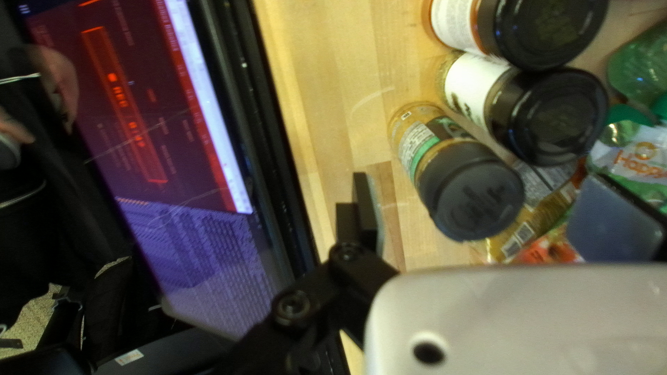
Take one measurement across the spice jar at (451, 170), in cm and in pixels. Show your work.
True size ~ 4.0 cm
Edges: (423, 202), (478, 141)
Size in the image = sqrt((478 - 423)**2 + (202 - 141)**2) = 82 px
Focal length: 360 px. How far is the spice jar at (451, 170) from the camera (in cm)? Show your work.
Depth = focal length * true size / size in the image = 360 * 4.0 / 82 = 17.6 cm
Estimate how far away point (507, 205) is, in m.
0.17
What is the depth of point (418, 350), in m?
0.07
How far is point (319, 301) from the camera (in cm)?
10.4
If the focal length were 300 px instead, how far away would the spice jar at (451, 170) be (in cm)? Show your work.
Depth = focal length * true size / size in the image = 300 * 4.0 / 82 = 14.6 cm
